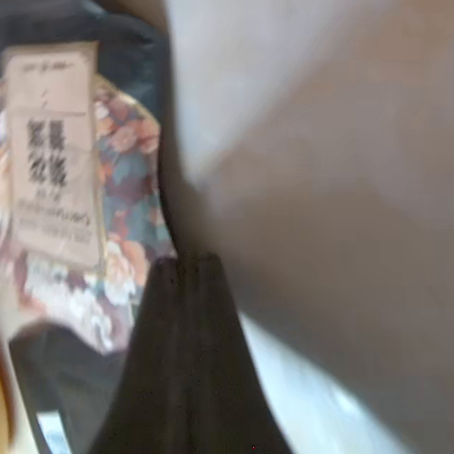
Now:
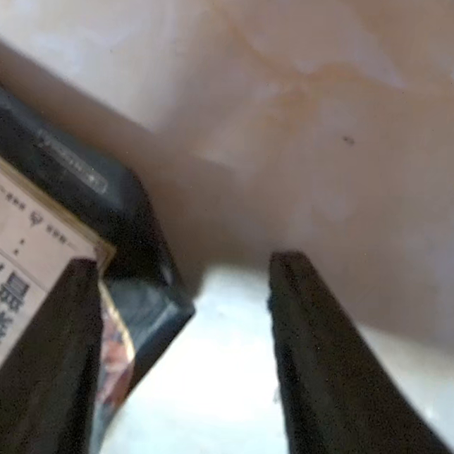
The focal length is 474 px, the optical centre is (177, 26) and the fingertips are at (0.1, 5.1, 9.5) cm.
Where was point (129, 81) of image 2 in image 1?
[225, 18]
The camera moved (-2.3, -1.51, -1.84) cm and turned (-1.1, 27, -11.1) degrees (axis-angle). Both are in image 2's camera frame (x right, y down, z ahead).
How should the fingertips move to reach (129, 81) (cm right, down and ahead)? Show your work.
Match in image 1: (225, 18)
Lens distortion: small
Corrected for the turn = (225, 18) rotated by (1.1, -27, 11.1) degrees = (-4, -5)
Disparity in x = -4 − 129 = -133 px
Pixels from centre = -4 − 177 = -181 px
Depth = (focal length × move right − pixels from centre × move ahead) / disparity = (474 × (-2.3) − (-181) × (-1.84)) / (-133) = (-1090.2 − 333.04) / (-133) = -1423.24 / (-133) = 10.7 cm
Right of the camera = (x − centre x) × depth / focal length = (129 − 177) × 10.7 / 474 = -1.1 cm
Down from the camera = (y − centre y) × depth / focal length = (81 − 26) × 10.7 / 474 = 1.2 cm
From the fingertips = (right, down, depth) − fingertips = (-1.1, 1.2, 10.7) − (0.1, 5.1, 9.5) = (-1.2, -3.9, 1.2) cm
Would the fingertips close on that exact spot? no
